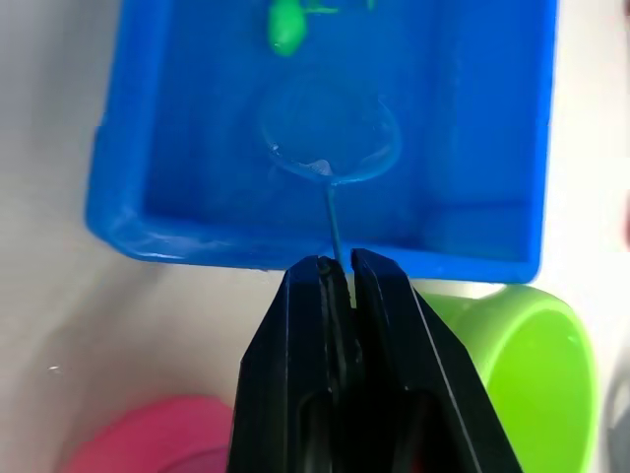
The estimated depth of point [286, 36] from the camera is 18.0 centimeters.
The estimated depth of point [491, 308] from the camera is 18.1 centimeters.
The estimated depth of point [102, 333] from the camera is 17.1 centimeters.
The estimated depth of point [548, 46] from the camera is 21.5 centimeters.
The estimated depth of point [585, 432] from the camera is 22.4 centimeters.
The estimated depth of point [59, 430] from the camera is 16.5 centimeters.
